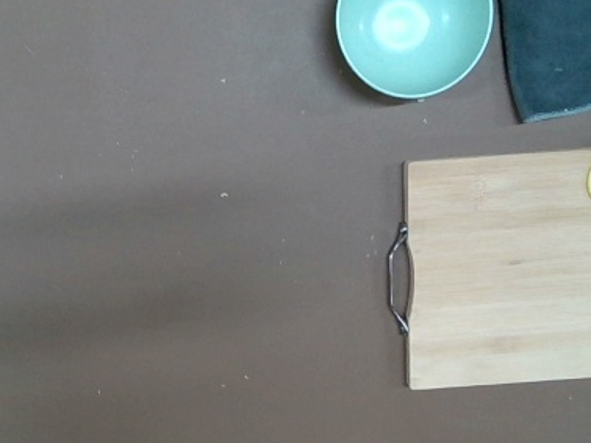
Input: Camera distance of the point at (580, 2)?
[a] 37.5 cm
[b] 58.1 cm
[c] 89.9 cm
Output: b
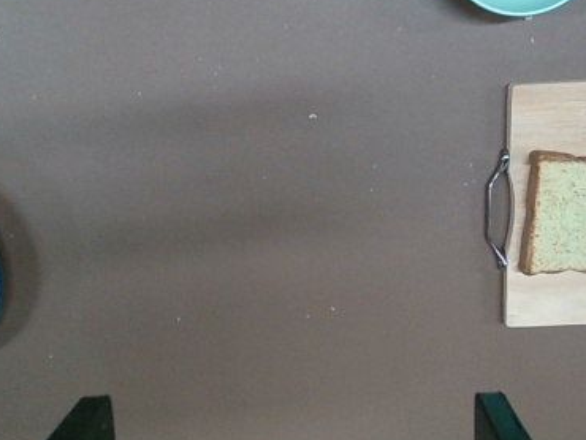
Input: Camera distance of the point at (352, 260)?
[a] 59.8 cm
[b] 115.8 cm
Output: a
